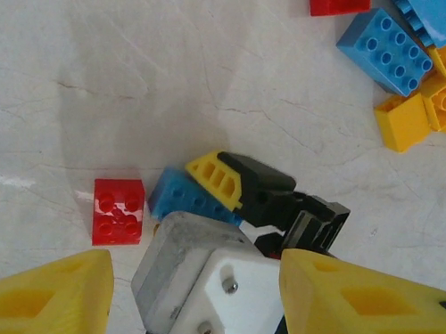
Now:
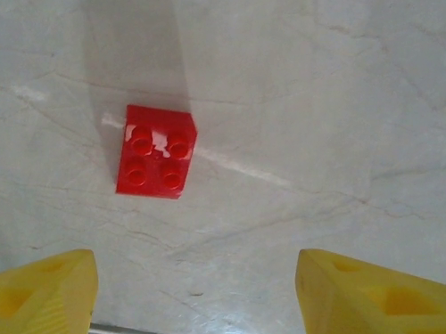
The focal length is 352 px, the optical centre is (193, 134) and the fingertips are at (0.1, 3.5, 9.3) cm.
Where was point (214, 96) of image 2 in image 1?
[154, 165]
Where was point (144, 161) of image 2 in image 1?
[109, 217]
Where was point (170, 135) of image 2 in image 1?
[126, 196]
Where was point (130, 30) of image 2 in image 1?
[91, 129]
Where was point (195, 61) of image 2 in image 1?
[138, 144]
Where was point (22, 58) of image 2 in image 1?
[19, 157]
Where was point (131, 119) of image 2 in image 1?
[98, 189]
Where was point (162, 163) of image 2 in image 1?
[122, 217]
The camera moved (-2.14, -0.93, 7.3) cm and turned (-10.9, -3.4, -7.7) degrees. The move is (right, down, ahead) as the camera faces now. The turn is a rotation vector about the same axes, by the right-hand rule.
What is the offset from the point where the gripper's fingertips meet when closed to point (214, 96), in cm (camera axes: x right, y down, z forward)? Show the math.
In image 1: (154, 165)
Lens distortion: small
Without the rotation = (154, 165) rotated by (10.9, 3.4, 7.7) degrees = (176, 94)
Disparity in x = 176 − 214 = -38 px
Pixels from centre = 176 − 193 = -17 px
Depth = (focal length × move right − pixels from centre × move ahead) / disparity = (352 × (-2.14) − (-17) × 7.3) / (-38) = (-753.28 − (-124.1)) / (-38) = -629.18 / (-38) = 16.6 cm
Right of the camera = (x − centre x) × depth / focal length = (214 − 193) × 16.6 / 352 = 1.0 cm
Down from the camera = (y − centre y) × depth / focal length = (96 − 134) × 16.6 / 352 = -1.8 cm
From the fingertips = (right, down, depth) − fingertips = (1.0, -1.8, 16.6) − (0.1, 3.5, 9.3) = (0.9, -5.3, 7.3) cm
Between the fingers? no
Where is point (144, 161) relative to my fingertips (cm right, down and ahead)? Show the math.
In image 1: (109, 217)
Lens distortion: small
Without the rotation = (109, 217) rotated by (10.9, 3.4, 7.7) degrees = (127, 138)
Disparity in y = 138 − 161 = -23 px
Pixels from centre = 138 − 134 = 4 px
Depth = (focal length × move down − pixels from centre × move ahead) / disparity = (352 × (-0.93) − 4 × 7.3) / (-23) = (-327.36 − 29.2) / (-23) = -356.56 / (-23) = 15.5 cm
Right of the camera = (x − centre x) × depth / focal length = (144 − 193) × 15.5 / 352 = -2.2 cm
Down from the camera = (y − centre y) × depth / focal length = (161 − 134) × 15.5 / 352 = 1.2 cm
From the fingertips = (right, down, depth) − fingertips = (-2.2, 1.2, 15.5) − (0.1, 3.5, 9.3) = (-2.3, -2.3, 6.2) cm
Between the fingers? no
